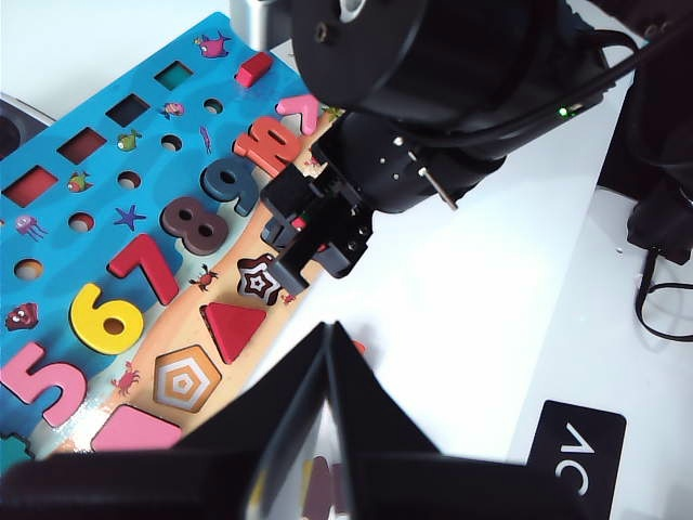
**Camera distance of the surface at (92, 366)?**
I'd estimate 0.298 metres.

**Quick sanity check: the surface at (78, 165) more than 0.2 metres out from the camera?**
yep

**Distance of the surface at (69, 22) from the lens?**
0.443 metres.

